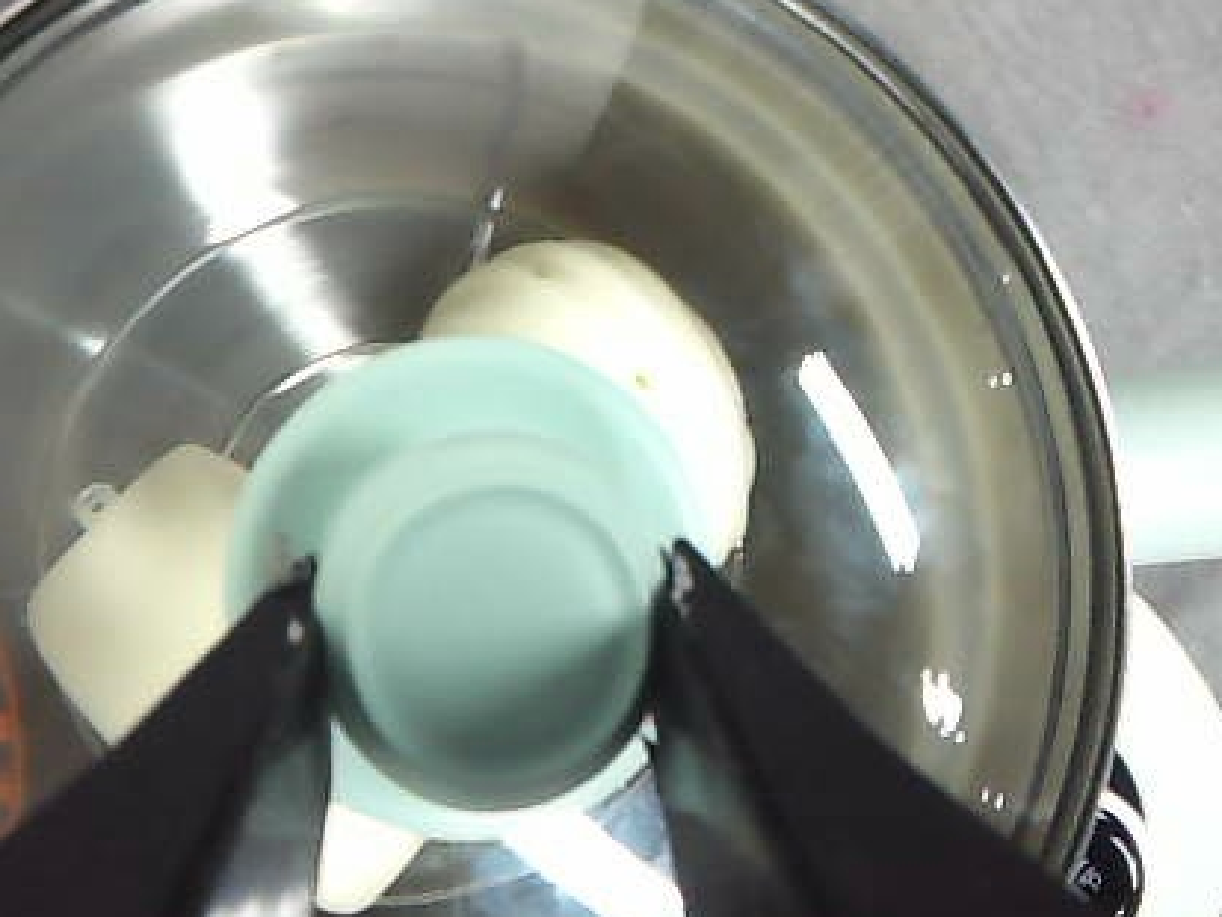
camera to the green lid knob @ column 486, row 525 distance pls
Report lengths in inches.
It's 4.2 inches away.
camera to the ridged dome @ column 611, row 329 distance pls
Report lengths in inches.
It's 6.9 inches away.
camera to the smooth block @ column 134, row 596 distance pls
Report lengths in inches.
It's 6.7 inches away.
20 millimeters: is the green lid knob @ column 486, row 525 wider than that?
Yep
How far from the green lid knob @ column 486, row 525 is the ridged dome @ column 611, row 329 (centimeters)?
Approximately 7.2 centimeters.
